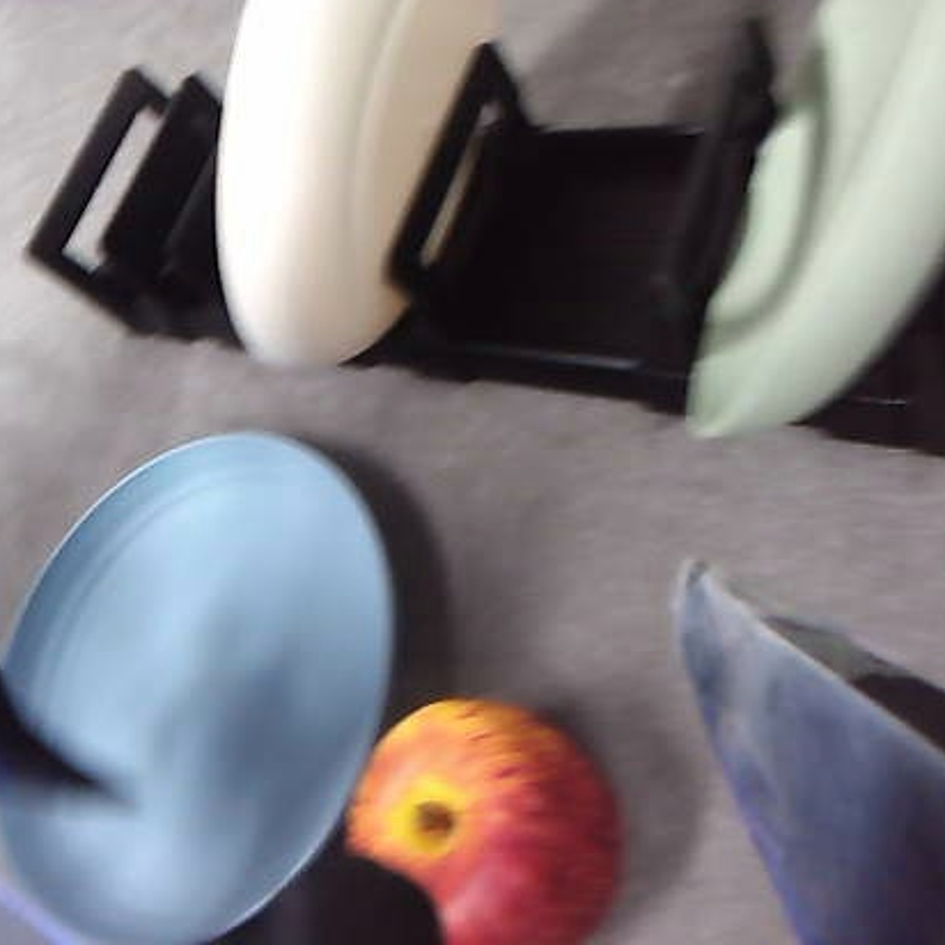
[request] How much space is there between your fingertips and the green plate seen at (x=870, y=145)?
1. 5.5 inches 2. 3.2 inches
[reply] 1
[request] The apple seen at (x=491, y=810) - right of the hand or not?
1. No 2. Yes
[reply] 2
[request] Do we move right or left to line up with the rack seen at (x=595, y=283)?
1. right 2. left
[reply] 1
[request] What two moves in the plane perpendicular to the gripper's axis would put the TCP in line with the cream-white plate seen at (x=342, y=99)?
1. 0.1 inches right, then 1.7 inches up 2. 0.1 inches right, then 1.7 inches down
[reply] 1
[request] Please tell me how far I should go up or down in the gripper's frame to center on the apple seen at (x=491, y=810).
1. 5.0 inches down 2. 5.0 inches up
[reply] 1
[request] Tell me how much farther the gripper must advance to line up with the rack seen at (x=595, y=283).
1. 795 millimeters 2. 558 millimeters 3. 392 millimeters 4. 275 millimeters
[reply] 4
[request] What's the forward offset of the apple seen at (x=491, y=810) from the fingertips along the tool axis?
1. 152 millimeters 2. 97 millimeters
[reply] 2
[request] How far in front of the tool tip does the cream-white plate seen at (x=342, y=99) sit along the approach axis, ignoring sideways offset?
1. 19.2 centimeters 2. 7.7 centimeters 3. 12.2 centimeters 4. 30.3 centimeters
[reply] 1
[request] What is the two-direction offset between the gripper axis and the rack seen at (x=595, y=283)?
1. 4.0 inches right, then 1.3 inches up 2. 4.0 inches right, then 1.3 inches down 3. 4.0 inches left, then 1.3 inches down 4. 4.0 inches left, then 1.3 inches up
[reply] 2
